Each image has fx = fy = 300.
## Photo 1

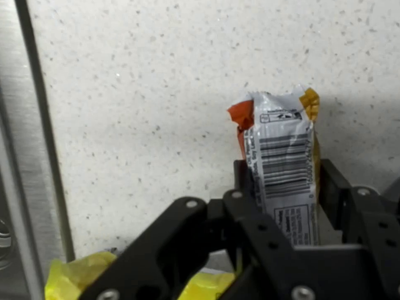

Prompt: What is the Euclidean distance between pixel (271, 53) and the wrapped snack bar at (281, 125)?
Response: 0.055 m

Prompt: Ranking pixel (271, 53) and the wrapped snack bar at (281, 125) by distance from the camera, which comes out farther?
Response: Pixel (271, 53)

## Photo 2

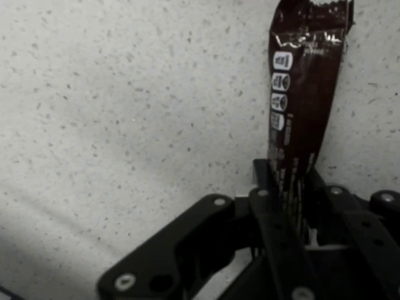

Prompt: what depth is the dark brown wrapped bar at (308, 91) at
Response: 0.123 m

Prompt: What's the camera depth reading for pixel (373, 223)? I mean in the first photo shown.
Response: 0.091 m

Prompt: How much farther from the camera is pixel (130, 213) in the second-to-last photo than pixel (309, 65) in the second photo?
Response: 0.113 m

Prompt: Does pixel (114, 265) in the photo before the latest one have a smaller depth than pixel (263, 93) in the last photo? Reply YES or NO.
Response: YES

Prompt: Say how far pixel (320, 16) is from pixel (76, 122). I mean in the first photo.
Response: 0.168 m

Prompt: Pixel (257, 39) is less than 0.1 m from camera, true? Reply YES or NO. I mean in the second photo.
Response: NO

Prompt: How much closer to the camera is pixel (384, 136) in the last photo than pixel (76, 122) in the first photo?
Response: 0.062 m

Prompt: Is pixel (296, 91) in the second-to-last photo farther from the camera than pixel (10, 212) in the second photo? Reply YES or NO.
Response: NO

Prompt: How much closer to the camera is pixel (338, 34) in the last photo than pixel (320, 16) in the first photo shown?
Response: 0.051 m

